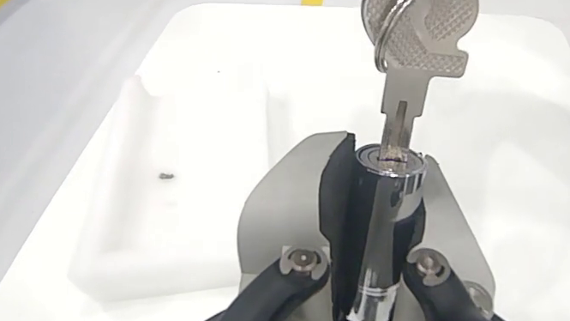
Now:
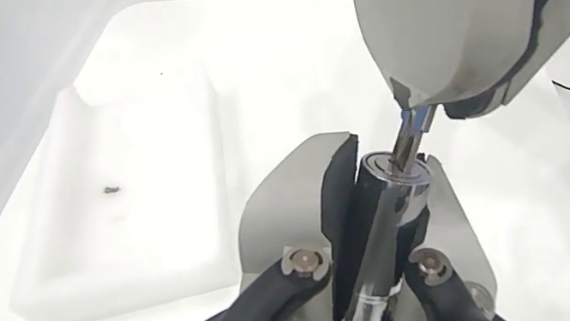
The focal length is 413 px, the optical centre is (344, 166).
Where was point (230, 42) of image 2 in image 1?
[284, 48]
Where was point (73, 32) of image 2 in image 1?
[123, 26]
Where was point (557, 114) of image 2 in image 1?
out of view
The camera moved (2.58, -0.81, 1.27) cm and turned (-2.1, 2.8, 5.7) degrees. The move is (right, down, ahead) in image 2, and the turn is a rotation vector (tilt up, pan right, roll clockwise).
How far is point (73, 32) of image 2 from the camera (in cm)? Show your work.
Same point in image 1: (123, 26)
Lens distortion: too large to triangulate
Depth ~ 172.6 cm
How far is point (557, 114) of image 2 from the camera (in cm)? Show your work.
Same point in image 1: out of view, so can't triangulate
Depth ~ 45.3 cm
